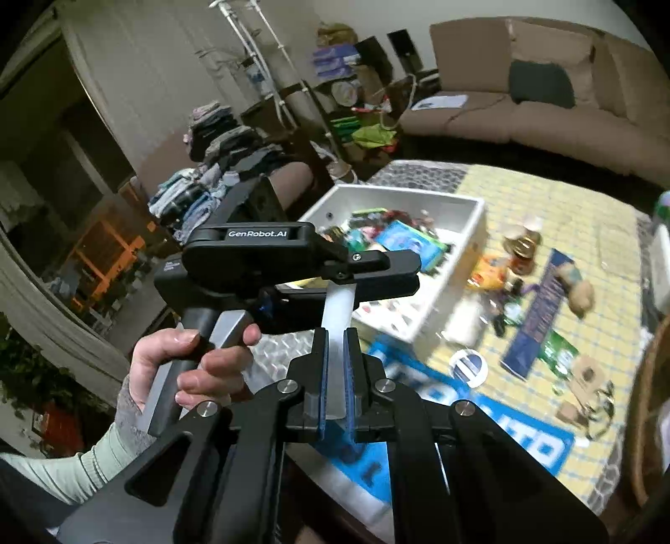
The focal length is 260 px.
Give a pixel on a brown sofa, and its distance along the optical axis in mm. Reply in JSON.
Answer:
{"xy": [524, 113], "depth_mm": 778}

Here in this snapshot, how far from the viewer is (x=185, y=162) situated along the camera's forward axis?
1.362m

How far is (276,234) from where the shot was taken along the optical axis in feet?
0.473

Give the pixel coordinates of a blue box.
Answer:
(408,245)

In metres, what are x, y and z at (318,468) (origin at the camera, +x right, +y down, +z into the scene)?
(-0.023, 0.304, 0.310)

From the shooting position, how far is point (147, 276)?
2.531m

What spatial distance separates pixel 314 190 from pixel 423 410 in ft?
4.259

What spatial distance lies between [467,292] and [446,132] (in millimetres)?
996

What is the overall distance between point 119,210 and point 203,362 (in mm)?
3184

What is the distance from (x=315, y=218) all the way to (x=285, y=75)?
133.9 centimetres

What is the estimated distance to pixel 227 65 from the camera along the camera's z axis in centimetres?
122.7

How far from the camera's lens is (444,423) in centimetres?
6.4

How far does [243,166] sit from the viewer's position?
1143 mm

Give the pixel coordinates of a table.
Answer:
(557, 214)

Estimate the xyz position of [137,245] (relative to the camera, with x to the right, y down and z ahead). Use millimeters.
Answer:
(-2298, -292, 2404)

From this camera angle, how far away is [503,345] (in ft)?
1.105

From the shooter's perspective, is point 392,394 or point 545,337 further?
point 545,337

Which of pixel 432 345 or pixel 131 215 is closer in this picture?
pixel 432 345

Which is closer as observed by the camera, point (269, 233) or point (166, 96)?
point (269, 233)

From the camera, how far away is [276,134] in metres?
1.299
